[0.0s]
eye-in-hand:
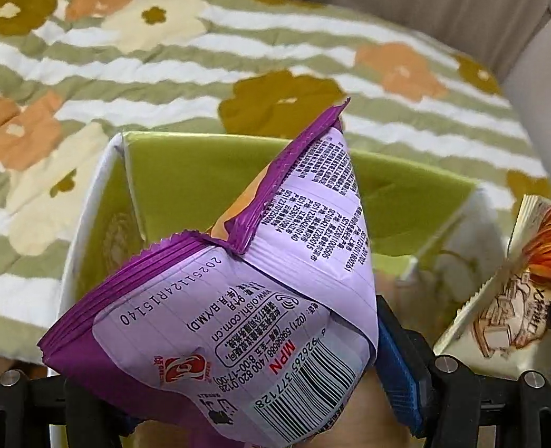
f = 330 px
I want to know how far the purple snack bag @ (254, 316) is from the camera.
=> about 2.8 in
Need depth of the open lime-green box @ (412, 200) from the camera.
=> about 8.7 in
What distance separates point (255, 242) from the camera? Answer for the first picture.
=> about 3.2 in
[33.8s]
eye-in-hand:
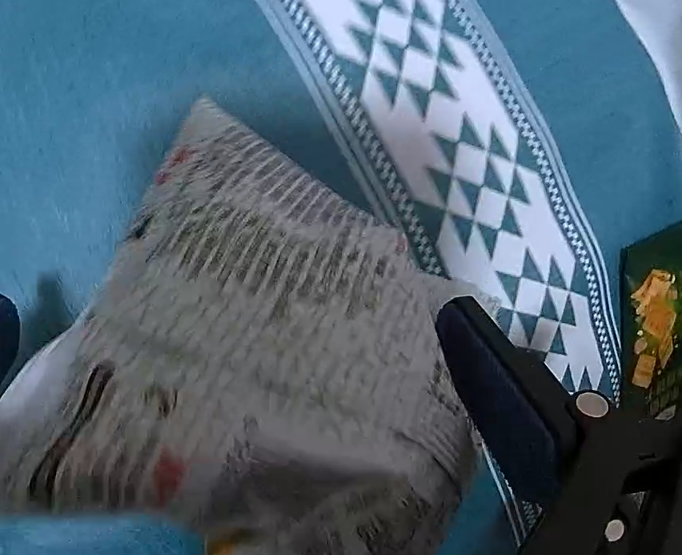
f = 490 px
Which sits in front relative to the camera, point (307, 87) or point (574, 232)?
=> point (307, 87)
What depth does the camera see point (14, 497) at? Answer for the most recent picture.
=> about 3.1 in
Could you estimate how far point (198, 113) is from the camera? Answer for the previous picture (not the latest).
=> about 23.0 in
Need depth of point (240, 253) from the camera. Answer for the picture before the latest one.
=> about 3.0 in
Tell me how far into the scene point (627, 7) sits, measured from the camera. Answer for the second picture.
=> about 6.6 in
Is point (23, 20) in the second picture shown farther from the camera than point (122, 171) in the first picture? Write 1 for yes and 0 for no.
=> 0
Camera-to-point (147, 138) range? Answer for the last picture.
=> about 4.9 in
